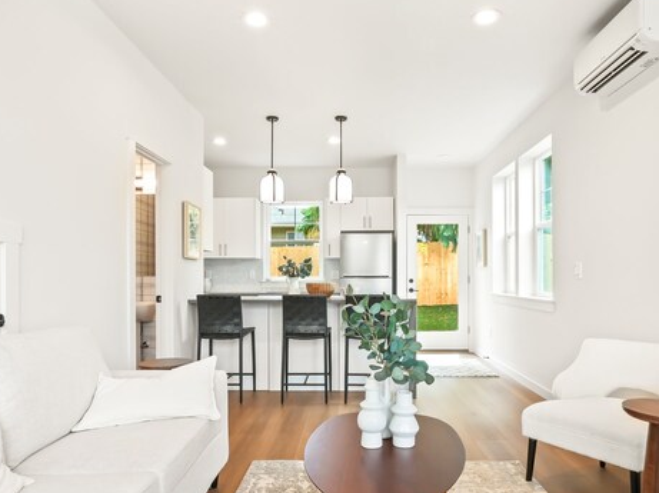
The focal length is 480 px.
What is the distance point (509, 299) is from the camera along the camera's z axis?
521cm

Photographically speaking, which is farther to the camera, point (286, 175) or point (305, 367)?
point (286, 175)

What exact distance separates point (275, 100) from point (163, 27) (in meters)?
1.36

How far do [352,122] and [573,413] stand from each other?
11.6ft

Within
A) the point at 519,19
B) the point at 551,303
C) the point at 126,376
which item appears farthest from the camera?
the point at 551,303

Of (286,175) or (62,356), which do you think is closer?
(62,356)

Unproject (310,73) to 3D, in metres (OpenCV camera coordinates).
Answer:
(-0.14, -1.33, 3.80)

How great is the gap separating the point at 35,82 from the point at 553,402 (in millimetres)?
3037

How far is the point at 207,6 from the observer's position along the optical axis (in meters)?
2.89

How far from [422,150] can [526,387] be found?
306 cm

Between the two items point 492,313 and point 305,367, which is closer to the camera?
point 305,367

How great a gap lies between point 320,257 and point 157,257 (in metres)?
3.01

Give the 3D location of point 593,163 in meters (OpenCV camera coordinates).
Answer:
(1.87, -0.58, 3.36)

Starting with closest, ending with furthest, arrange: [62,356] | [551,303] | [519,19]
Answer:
[62,356]
[519,19]
[551,303]

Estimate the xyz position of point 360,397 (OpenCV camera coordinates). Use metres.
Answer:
(0.29, 1.39, 4.29)

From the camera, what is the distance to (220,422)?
2.37m

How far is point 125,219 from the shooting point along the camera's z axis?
3233 millimetres

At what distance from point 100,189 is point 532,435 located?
2812mm

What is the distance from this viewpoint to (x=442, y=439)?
1.95 m

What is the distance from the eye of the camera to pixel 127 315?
126 inches

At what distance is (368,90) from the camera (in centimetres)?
413

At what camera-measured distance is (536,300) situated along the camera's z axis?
14.3 feet

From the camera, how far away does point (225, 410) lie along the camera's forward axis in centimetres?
248
